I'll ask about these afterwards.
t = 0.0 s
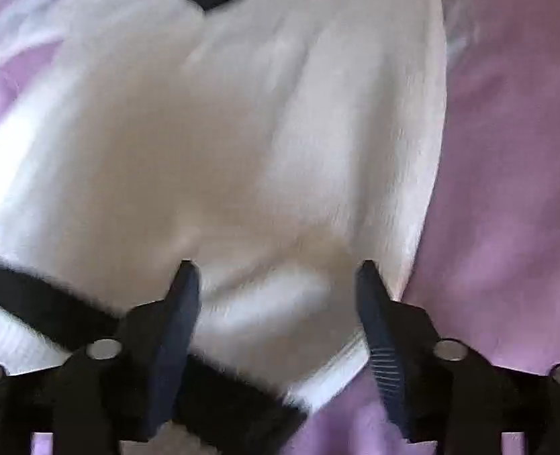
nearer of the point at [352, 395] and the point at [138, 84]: the point at [352, 395]
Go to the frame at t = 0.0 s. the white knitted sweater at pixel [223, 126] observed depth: 194 mm
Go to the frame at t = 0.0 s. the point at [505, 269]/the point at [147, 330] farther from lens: the point at [505, 269]
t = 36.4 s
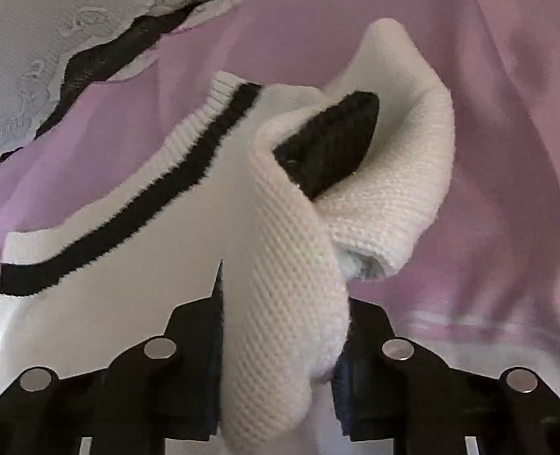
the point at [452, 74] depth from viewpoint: 179 mm
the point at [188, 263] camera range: 211 mm
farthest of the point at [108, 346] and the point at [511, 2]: the point at [108, 346]
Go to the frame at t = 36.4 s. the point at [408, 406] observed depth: 69 mm
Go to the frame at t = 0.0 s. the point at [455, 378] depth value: 72 mm
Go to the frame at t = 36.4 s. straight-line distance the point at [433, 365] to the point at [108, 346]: 187 mm
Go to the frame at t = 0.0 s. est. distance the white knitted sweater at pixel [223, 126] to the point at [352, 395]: 134 mm
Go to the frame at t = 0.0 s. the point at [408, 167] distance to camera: 151 mm
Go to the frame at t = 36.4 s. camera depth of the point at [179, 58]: 311 mm
